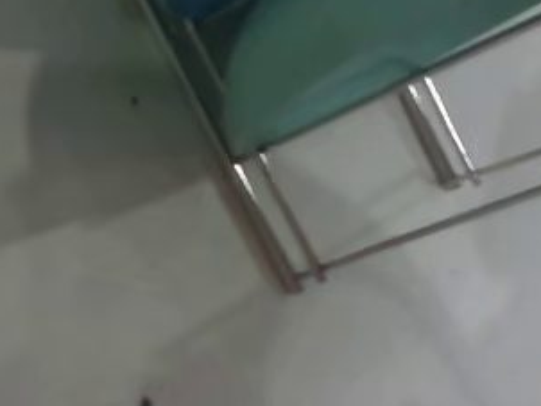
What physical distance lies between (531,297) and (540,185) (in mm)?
45

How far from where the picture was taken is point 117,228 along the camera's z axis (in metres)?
0.27

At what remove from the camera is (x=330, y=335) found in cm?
31.3

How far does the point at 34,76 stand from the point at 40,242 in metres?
0.04

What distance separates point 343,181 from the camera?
332mm

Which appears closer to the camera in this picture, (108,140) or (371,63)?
(371,63)

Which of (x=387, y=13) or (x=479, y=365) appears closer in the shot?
(x=387, y=13)

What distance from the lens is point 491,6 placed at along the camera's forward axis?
0.20m

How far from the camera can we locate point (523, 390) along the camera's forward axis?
0.37 metres

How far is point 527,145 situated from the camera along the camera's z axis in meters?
0.41

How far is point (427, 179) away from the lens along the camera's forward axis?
0.36 metres

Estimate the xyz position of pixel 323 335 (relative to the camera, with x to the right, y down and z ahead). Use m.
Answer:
(0.015, 0.038, 0.311)

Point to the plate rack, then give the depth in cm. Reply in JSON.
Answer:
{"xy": [271, 213], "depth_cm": 30.5}

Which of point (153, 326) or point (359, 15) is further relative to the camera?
point (153, 326)

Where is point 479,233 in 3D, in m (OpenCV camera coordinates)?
(0.069, 0.010, 0.373)

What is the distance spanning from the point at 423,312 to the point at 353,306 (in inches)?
1.24

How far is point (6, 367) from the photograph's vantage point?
24.0 cm

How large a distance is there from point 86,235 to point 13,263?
2.2 cm
